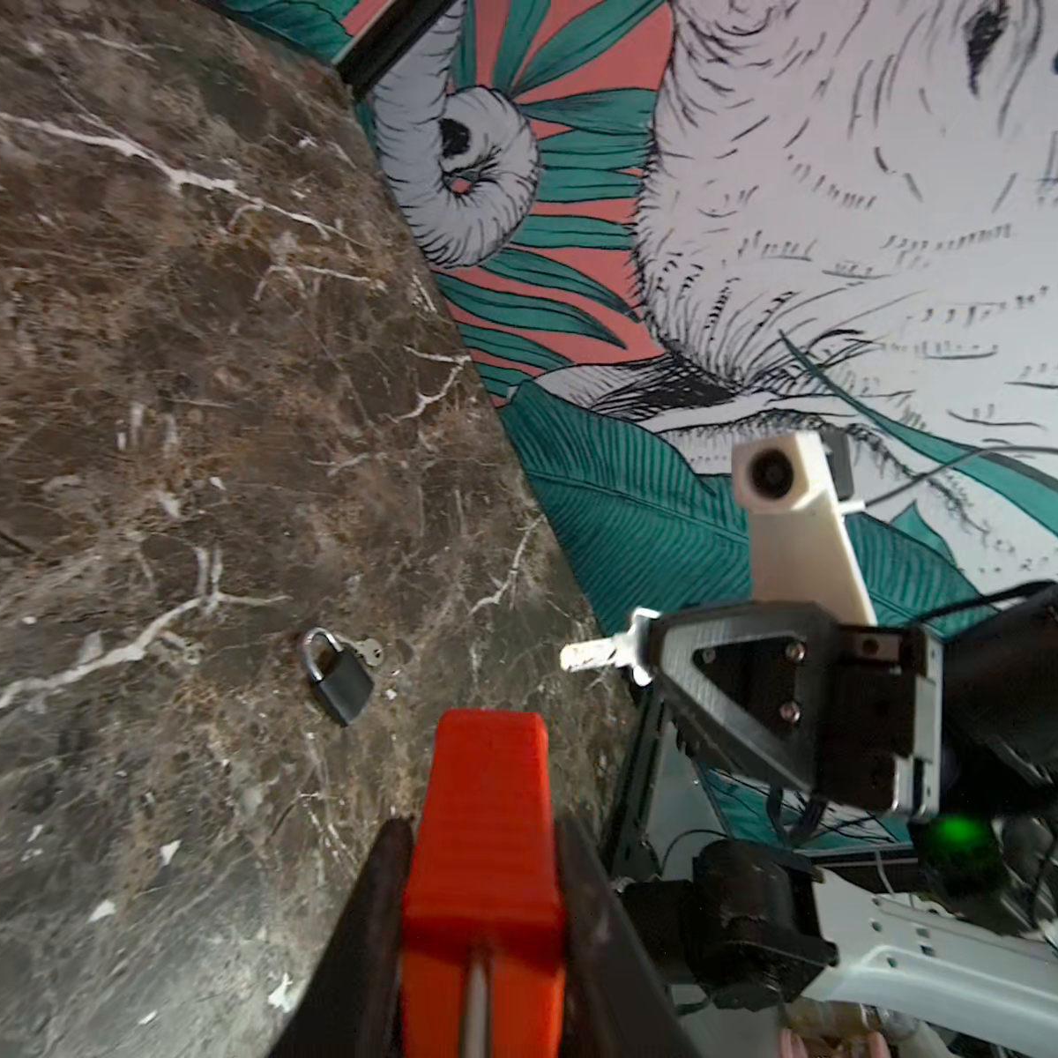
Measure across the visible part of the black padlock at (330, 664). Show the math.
True size ≈ 5.1 cm
Endpoints: (309, 630), (360, 712)
Size in pixels = √((360 − 309)² + (712 − 630)²) = 97 px
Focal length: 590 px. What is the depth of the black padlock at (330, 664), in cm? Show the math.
Distance = focal length × true size / size in pixels = 590 × 5.1 / 97 = 31.0 cm
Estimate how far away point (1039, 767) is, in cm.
24.2
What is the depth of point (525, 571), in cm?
56.3
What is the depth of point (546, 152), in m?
0.618
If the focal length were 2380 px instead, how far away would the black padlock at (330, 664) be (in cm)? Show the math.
Distance = focal length × true size / size in pixels = 2380 × 5.1 / 97 = 125.1 cm
